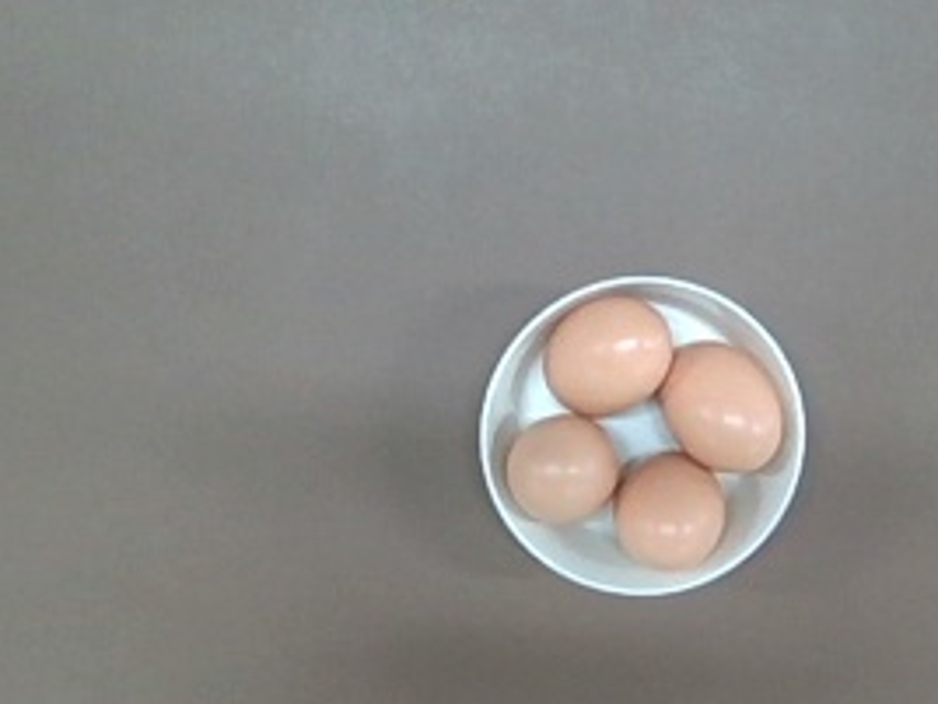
In three-dimensional space, how far apart are the egg located at 607,359 and the white bowl located at 582,551?
Answer:
Roughly 7.4 cm in a straight line.
What's the camera's distance to the white bowl located at 582,551?
Answer:
Its depth is about 51.4 cm.
the egg located at 607,359, width
Answer:
Around 4.7 cm, I'd say.
Edge to edge, how wide is the white bowl located at 582,551?
Answer:
Best guess: 12.0 cm.
Range to the egg located at 607,359?
Answer:
49.2 cm.
